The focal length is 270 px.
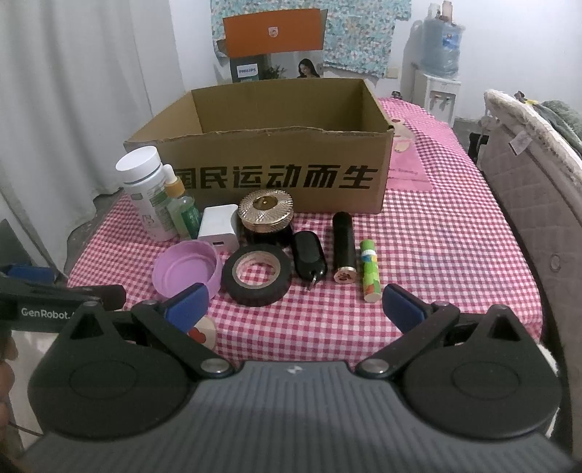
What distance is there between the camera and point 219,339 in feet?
0.71

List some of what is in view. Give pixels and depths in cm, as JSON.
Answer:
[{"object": "cardboard box", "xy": [276, 174], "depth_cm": 28.7}, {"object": "desk", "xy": [436, 247], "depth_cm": 26.9}]

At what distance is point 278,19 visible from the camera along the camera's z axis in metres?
0.95

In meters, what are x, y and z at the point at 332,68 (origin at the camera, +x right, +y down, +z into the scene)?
(0.263, -1.100, 1.692)

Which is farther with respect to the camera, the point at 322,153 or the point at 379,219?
the point at 379,219

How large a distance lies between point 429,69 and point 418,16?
0.41 metres

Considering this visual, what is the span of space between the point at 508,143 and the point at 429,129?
1.032 feet

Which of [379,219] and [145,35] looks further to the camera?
[145,35]

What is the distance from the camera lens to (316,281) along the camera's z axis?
0.811ft

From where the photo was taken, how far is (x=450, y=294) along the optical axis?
0.22 meters

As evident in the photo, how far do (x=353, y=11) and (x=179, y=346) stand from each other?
78.39 inches

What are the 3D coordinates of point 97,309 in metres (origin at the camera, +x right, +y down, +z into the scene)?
(-0.066, 0.029, 0.070)

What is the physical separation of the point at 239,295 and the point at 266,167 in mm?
134

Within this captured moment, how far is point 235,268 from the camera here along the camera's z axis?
9.91 inches

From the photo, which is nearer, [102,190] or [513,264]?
[513,264]

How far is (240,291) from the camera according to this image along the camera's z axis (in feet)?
0.77

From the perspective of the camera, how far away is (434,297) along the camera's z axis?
0.23 metres

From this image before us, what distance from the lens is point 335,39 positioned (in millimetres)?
1533
